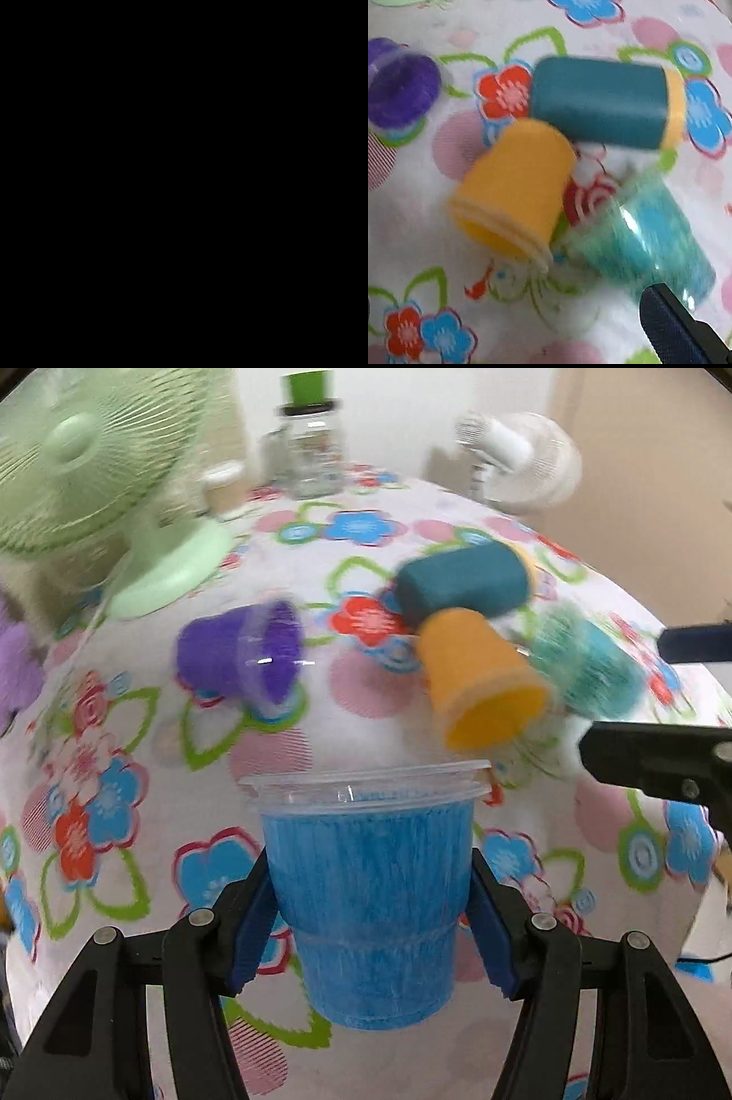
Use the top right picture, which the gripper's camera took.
<question>To grasp the orange cup located at (515,186), what opening width is needed (cm)? Number only.</question>
<answer>5.8</answer>
<question>What is the real-world size of the orange cup located at (515,186) at its longest (cm)? Number only.</question>
<answer>9.0</answer>
<question>What's the camera's distance to the orange cup located at (515,186) (cm)? Number only.</question>
<answer>17.4</answer>
<question>How far off is the teal cup located at (644,245) from the orange cup located at (515,186) (cm)? Number only.</question>
<answer>7.5</answer>
<question>The teal cup located at (644,245) is how far from the camera (cm)? Number only.</question>
<answer>15.6</answer>
